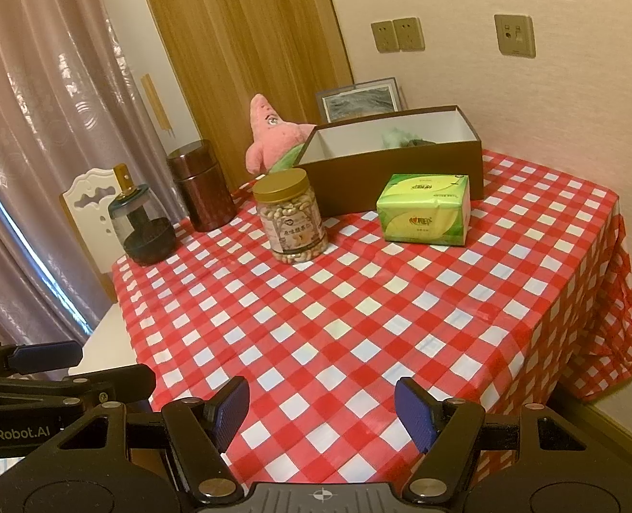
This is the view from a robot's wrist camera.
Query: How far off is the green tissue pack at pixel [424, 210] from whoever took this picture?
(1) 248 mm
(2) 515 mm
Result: 2
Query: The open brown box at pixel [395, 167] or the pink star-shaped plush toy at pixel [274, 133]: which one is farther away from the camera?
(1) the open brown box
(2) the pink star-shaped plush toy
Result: 2
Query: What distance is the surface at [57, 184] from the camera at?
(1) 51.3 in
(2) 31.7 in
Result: 1
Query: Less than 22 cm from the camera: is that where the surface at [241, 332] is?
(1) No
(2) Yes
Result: 1
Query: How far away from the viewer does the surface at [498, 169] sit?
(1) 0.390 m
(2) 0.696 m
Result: 2
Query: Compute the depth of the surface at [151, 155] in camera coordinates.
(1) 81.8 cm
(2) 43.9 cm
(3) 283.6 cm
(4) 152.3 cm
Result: 4
